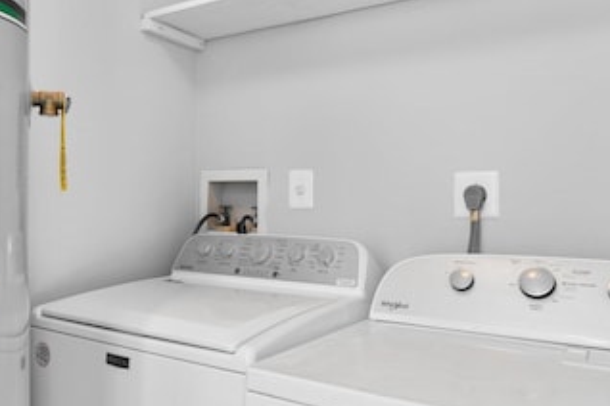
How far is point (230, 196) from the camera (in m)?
1.946
